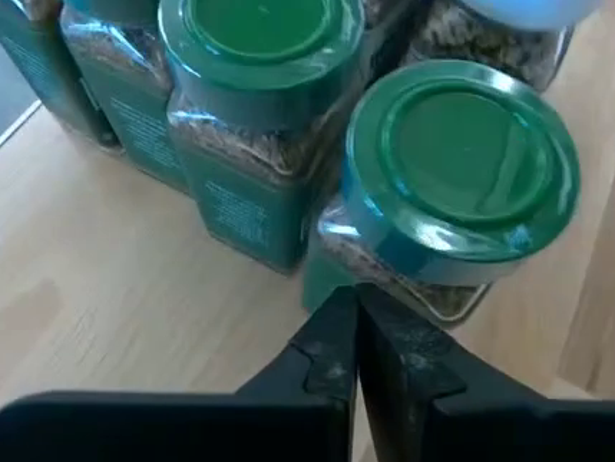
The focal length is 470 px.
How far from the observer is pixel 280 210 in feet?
0.43

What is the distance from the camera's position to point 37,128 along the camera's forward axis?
0.21 m

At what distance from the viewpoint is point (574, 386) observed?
21.9cm

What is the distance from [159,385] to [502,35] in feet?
0.51

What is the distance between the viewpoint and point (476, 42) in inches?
4.98

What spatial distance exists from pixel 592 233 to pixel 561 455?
0.26 metres

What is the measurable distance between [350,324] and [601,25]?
345 millimetres

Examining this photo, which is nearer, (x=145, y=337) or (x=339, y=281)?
(x=339, y=281)

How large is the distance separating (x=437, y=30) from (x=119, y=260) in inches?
5.59

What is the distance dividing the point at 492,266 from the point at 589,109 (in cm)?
26.1

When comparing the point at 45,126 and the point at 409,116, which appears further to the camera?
the point at 45,126

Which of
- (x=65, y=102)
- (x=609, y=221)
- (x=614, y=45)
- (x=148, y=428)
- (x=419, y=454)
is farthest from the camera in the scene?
(x=614, y=45)

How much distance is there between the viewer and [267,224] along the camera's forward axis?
0.471ft

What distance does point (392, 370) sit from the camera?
7.4 cm

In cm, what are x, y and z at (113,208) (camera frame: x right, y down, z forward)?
(-8.1, -0.9, 19.3)

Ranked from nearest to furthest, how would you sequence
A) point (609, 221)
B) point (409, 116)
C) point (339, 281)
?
point (409, 116)
point (339, 281)
point (609, 221)

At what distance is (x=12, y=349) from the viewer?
169 millimetres

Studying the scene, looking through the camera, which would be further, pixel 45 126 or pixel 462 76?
pixel 45 126

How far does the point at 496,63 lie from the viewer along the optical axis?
128mm

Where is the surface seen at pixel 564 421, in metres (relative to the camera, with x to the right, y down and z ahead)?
(0.019, 0.014, 0.034)

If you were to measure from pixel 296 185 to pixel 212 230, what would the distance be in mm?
68

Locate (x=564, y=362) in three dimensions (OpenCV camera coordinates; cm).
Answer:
(12.4, 6.3, 22.3)

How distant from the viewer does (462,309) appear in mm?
114
